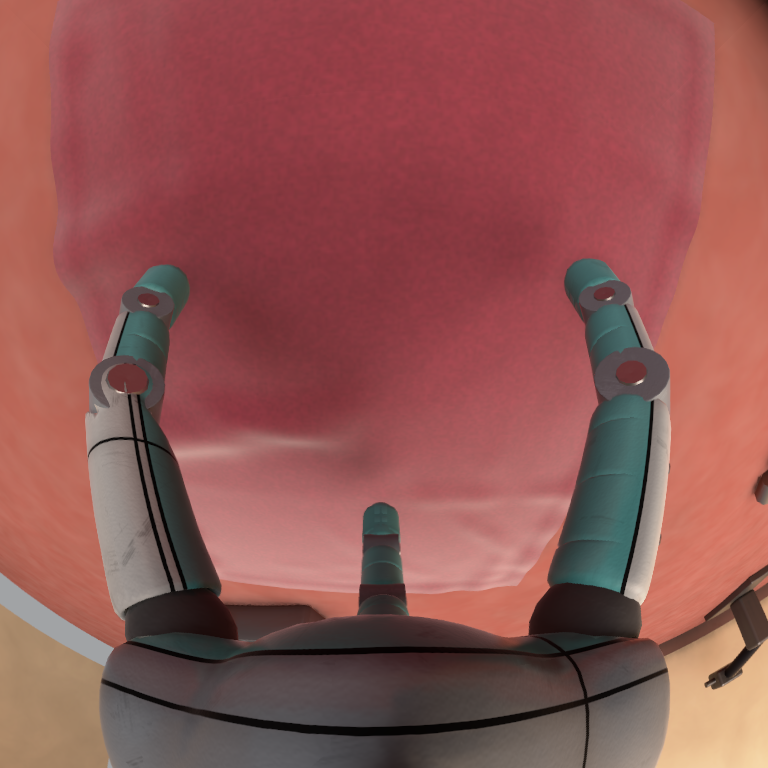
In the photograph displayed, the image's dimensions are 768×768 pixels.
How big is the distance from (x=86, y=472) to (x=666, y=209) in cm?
40.3

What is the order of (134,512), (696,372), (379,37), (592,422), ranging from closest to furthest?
(134,512) < (592,422) < (379,37) < (696,372)

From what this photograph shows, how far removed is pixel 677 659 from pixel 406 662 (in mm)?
1826

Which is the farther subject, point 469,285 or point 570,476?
point 570,476

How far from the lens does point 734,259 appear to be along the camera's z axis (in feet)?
0.443

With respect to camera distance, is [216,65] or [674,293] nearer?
[216,65]

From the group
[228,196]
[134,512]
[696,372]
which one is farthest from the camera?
[696,372]

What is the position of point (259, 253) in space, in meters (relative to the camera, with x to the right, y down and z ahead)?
(-0.049, -0.052, 0.136)

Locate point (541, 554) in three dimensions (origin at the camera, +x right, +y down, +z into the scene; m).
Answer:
(0.142, 0.153, 0.291)

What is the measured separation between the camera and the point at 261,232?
13.2 centimetres

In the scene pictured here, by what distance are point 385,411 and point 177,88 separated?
17.3cm

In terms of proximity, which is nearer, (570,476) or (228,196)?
(228,196)

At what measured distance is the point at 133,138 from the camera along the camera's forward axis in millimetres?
103

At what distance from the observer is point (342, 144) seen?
11.4 centimetres

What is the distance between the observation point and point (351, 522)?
240mm

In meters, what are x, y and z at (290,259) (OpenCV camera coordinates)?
(-0.037, -0.049, 0.138)

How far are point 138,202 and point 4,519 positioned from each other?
53.1cm

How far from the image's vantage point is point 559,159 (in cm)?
11.5

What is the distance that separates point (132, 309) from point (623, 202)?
0.183 meters

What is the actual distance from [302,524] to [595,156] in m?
0.268

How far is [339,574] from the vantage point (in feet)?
0.945

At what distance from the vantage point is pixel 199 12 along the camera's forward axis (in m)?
0.076

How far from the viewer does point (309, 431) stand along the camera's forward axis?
18.5cm
